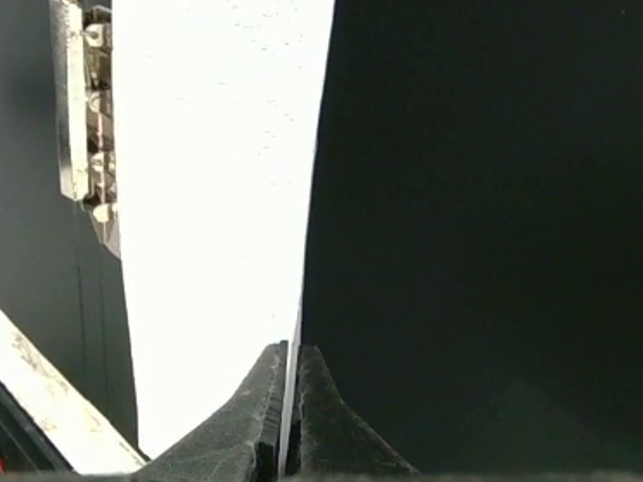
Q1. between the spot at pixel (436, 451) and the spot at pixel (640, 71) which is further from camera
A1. spot at pixel (436, 451)

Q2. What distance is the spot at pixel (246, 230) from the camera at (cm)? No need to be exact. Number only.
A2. 21

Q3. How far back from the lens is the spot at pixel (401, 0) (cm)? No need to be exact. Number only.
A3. 15

